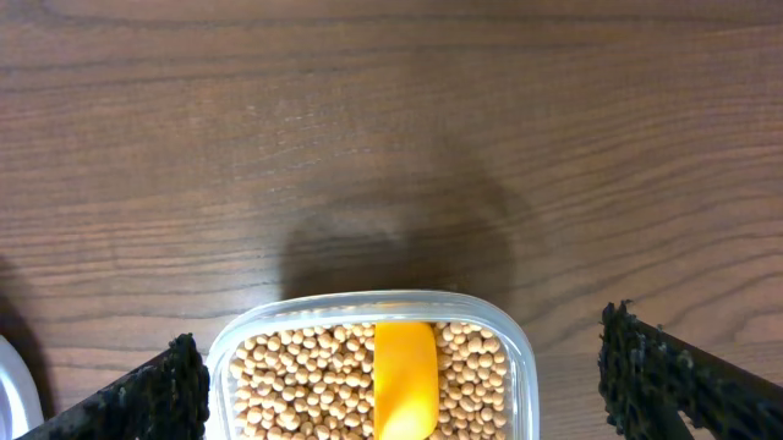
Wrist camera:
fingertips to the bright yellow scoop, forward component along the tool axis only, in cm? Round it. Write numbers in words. seven centimetres
